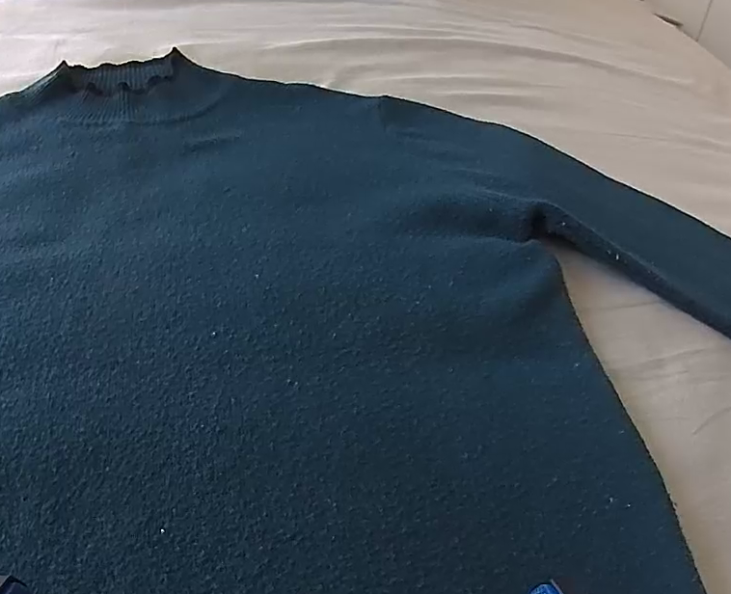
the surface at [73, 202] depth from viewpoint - 347 millimeters
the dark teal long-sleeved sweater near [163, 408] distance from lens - 236 millimeters
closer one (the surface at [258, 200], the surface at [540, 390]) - the surface at [540, 390]
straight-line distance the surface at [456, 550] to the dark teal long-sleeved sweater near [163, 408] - 133 millimeters
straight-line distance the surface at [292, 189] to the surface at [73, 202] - 141 millimeters
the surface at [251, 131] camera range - 438 millimeters
